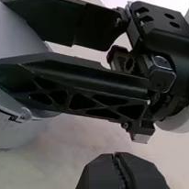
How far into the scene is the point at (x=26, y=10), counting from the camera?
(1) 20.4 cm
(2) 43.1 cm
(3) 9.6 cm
(1)

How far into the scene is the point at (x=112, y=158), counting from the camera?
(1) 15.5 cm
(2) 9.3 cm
(2)

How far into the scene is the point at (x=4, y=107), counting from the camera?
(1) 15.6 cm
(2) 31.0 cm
(1)

